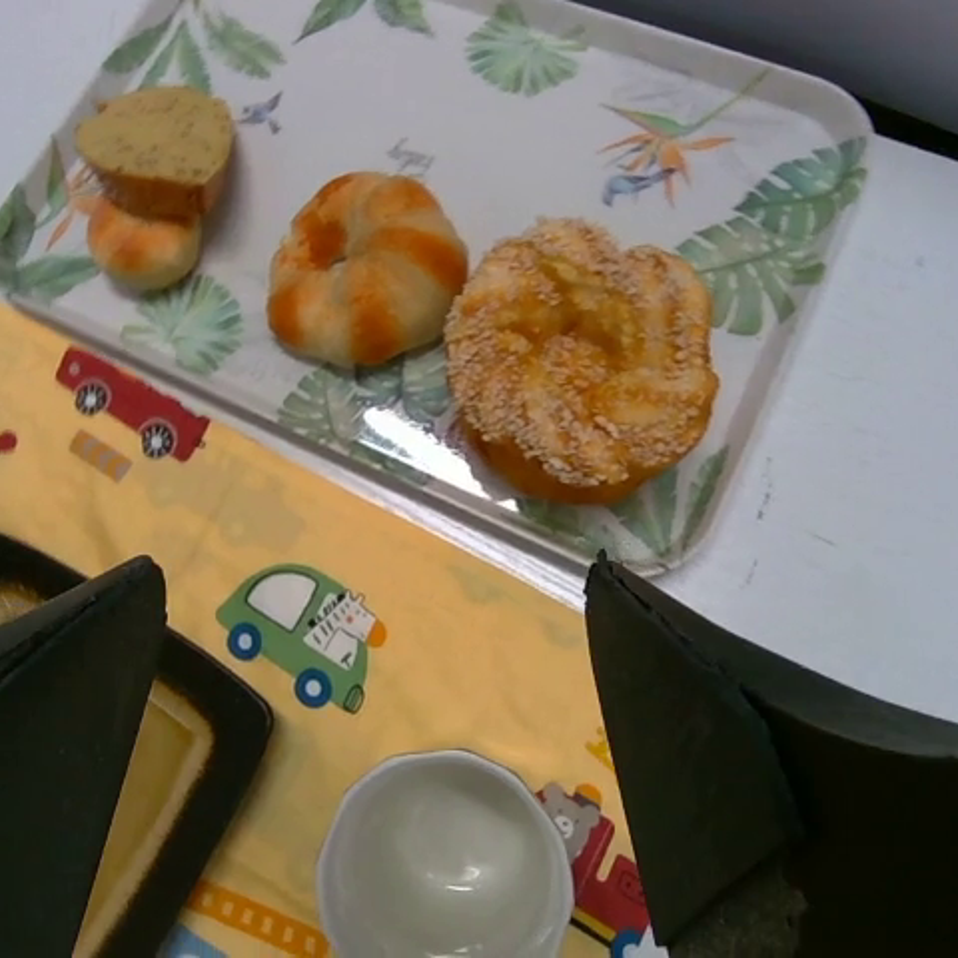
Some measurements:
For the fingers to line up with the bread at [581, 378], the hand should shift 8 cm right.
The lateral shift required before the jaws line up with the bun at [142, 254] is 14 cm left.
